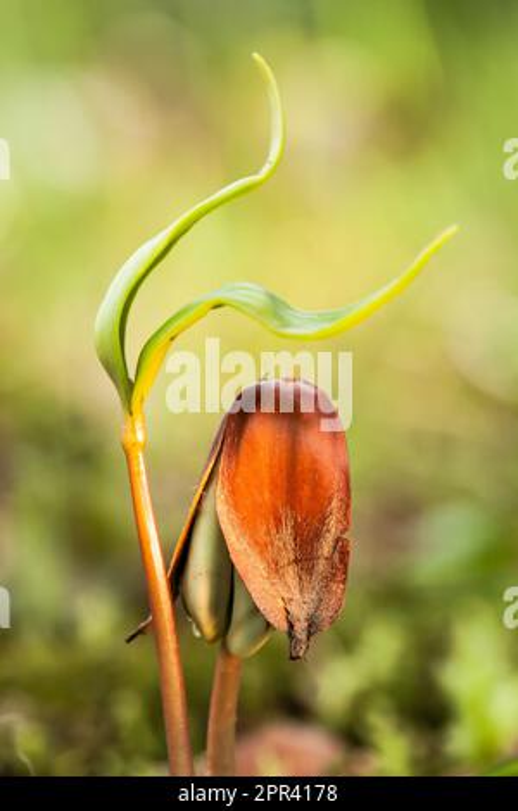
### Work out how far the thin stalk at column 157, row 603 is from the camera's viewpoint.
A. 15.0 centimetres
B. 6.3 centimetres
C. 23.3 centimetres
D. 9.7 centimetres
D

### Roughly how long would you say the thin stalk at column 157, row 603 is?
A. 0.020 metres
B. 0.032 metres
A

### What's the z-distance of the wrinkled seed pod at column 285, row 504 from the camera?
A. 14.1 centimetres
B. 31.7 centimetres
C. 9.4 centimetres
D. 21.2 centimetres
C

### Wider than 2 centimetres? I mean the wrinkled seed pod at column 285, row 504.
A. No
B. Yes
A

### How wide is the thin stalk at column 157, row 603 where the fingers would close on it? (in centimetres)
0.1 centimetres

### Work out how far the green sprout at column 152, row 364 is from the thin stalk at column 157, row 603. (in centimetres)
1.3 centimetres

